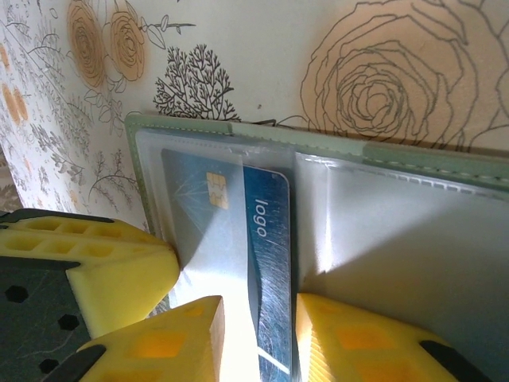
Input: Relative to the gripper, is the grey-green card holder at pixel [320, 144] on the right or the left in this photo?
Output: Right.
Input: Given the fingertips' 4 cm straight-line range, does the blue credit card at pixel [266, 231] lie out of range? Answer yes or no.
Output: No.
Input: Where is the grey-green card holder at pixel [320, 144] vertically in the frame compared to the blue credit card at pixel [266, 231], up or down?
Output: Up.
